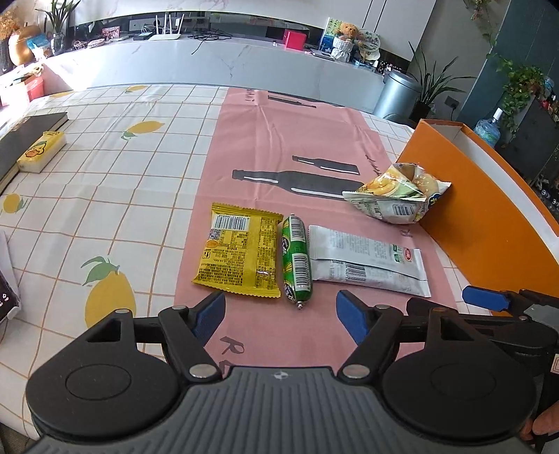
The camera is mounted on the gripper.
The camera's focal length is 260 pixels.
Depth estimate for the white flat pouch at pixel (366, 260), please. Close to 24.8 centimetres.
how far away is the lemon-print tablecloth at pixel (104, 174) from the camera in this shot 25.8 centimetres.
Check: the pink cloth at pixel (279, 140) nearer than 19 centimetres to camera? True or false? False.
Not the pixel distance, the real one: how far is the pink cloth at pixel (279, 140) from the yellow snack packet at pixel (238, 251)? Roughly 22.0 centimetres in a straight line.
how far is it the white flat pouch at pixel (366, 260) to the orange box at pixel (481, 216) It comes to 16.2 centimetres.
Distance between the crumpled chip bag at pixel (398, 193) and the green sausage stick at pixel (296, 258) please Best guess: 13.2 centimetres.
